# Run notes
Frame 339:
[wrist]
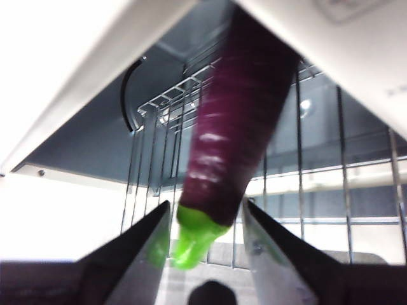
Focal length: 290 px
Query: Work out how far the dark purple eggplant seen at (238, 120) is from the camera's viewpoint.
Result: 11.4 cm.
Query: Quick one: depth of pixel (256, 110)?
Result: 11.5 cm.
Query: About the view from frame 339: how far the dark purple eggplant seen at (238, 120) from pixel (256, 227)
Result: 4.1 cm.
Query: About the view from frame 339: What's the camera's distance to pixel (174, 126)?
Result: 35.8 cm.
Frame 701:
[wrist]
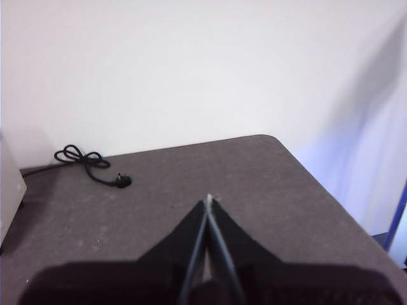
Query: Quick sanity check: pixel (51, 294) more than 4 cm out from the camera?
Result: Yes.
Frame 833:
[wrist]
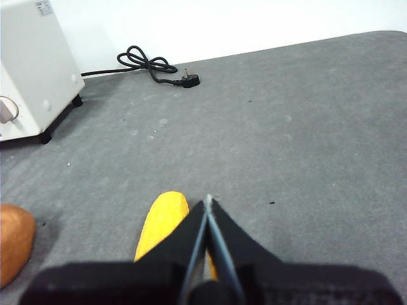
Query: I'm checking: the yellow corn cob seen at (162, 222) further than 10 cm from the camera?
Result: Yes.
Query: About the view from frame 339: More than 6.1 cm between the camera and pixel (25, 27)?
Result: Yes.
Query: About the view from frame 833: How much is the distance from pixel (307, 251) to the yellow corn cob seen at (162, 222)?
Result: 12.2 cm.
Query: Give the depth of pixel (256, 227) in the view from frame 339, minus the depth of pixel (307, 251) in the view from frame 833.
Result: -13.3 cm.
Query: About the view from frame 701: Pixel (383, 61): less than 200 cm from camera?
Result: Yes.
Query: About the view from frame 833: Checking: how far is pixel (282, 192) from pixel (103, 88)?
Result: 52.9 cm.
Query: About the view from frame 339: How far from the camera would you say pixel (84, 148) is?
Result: 31.7 cm.
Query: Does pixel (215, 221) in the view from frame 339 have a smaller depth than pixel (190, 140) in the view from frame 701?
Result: Yes.
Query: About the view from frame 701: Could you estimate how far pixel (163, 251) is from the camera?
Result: 8.4 cm.
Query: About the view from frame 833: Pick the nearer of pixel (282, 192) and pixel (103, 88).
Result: Pixel (282, 192).
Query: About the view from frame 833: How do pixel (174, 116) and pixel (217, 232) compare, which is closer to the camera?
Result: Pixel (217, 232).
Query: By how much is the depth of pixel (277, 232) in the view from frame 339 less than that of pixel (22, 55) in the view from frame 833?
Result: 32.7 cm.
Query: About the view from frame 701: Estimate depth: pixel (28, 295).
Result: 5.2 cm.
